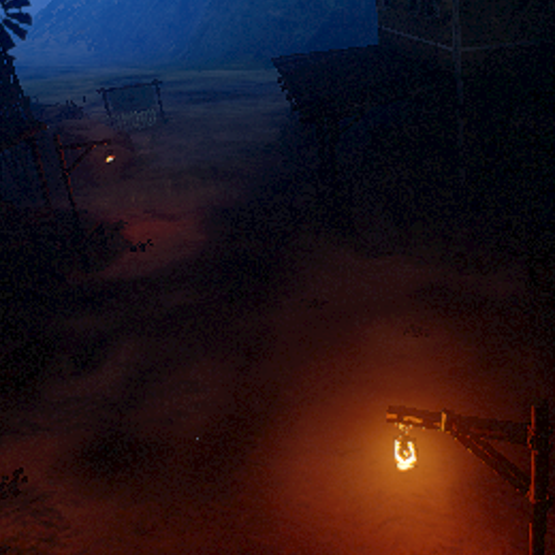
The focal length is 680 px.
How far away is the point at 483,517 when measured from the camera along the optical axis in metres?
9.83

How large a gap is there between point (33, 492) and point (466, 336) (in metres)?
8.48

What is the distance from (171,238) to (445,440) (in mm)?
12638

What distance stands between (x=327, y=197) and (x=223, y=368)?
25.9 feet

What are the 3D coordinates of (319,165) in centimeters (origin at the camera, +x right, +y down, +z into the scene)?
(153, -403, 2387)

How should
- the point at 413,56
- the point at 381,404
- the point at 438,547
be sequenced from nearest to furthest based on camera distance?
1. the point at 438,547
2. the point at 381,404
3. the point at 413,56

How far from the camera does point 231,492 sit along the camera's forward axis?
36.6 ft

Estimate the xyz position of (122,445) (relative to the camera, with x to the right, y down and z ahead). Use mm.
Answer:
(-2631, 2857, 12663)

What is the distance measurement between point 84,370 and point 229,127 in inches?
910

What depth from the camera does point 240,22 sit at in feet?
208

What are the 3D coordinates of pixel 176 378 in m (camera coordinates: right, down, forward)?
(-1.97, 1.97, 14.32)

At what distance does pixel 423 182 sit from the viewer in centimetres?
2036

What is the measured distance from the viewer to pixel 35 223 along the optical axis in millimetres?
21986

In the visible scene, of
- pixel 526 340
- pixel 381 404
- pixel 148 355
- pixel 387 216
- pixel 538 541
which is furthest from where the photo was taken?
pixel 387 216

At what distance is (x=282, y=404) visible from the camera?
13019 mm

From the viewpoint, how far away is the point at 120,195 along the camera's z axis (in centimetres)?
2675

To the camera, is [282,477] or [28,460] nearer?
[282,477]

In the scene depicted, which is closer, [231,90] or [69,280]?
[69,280]

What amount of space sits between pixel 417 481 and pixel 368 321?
5.13 meters

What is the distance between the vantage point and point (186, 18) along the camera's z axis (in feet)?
240

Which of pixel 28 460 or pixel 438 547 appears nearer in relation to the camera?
pixel 438 547

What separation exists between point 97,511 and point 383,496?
440 centimetres

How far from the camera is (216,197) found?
82.1ft
